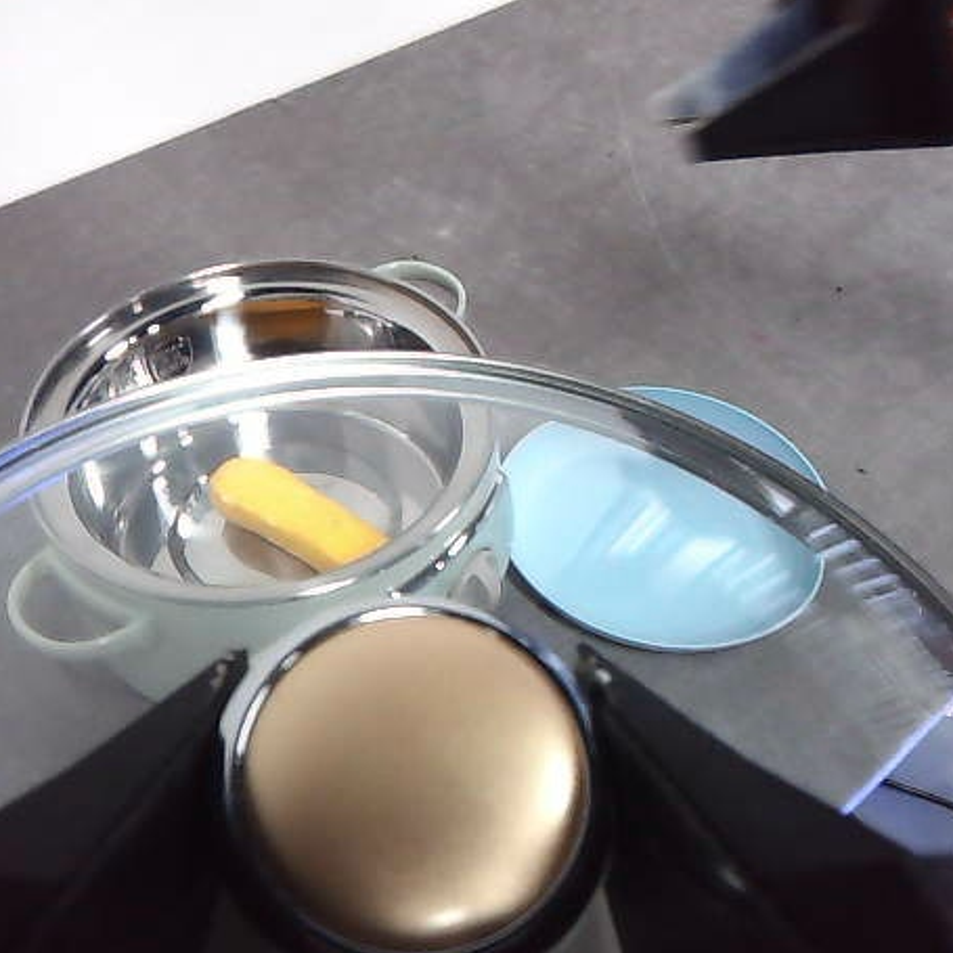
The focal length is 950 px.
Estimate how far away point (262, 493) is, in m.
0.506
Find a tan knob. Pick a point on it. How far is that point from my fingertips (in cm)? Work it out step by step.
Where the fingertips would meet: at (409, 679), depth ~ 13.3 cm
Tan knob: at (419, 767), depth ~ 9.6 cm
Ahead = object depth - fingertip depth = 9.6 - 13.3 = -3.7 cm
Right of the fingertips ~ 0.1 cm
Down from the fingertips ~ 0.2 cm
Straight-line distance = sqrt(ahead**2 + right**2 + down**2) = sqrt((-3.7)**2 + 0.1**2 + 0.2**2) = 3.7 cm
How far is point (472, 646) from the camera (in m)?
0.105
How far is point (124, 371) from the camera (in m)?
0.511
